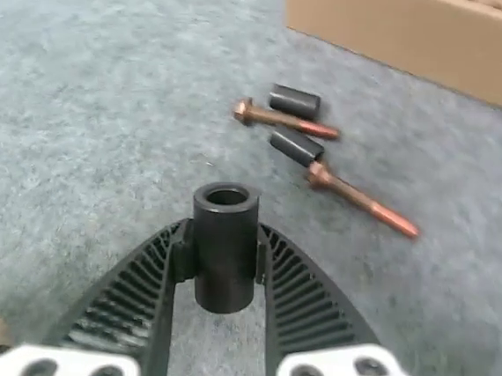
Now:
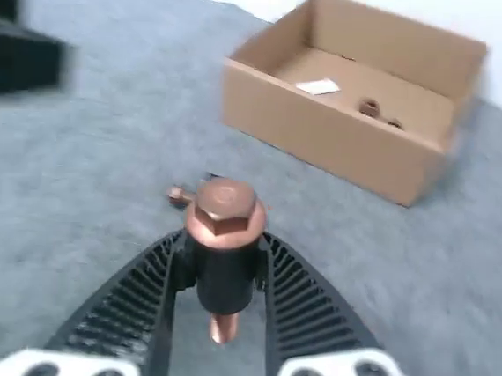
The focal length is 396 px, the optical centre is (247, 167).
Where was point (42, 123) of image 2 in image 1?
[103, 44]
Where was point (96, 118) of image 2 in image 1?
[155, 34]
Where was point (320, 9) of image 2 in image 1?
out of view
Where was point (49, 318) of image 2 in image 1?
[132, 234]
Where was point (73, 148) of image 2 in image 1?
[136, 68]
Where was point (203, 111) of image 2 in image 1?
[266, 16]
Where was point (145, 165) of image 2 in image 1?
[209, 82]
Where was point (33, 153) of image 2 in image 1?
[99, 76]
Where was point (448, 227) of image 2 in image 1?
out of view
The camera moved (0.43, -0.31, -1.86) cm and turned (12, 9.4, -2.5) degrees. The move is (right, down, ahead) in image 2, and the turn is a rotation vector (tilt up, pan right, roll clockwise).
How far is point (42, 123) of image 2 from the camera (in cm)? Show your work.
Same point in image 1: (103, 44)
Lens distortion: small
Without the rotation = (103, 44) rotated by (-12, -9.4, 2.5) degrees = (37, 117)
Parallax in y = 117 - 123 = -6 px, too small to triangulate
Depth ≈ 35.5 cm
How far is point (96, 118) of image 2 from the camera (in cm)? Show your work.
Same point in image 1: (155, 34)
Lens distortion: small
Without the rotation = (155, 34) rotated by (-12, -9.4, 2.5) degrees = (94, 112)
Parallax in y = 112 - 118 = -6 px, too small to triangulate
Depth ≈ 36.5 cm
